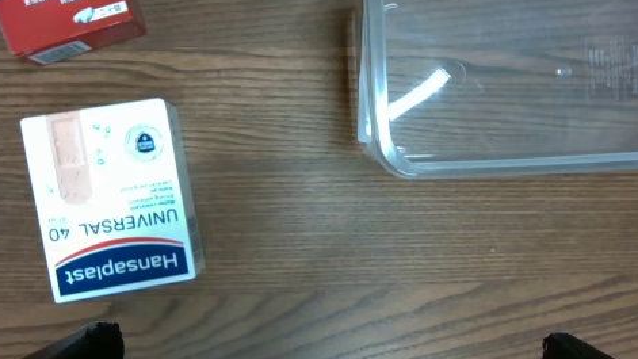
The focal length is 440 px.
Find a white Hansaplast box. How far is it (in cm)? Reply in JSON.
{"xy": [106, 160], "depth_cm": 24.9}
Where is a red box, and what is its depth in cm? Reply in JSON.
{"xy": [67, 11], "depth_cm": 24.9}
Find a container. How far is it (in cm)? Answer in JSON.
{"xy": [549, 64], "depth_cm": 31.1}
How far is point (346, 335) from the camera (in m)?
0.304
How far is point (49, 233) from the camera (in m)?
0.248
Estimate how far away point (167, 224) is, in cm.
25.5
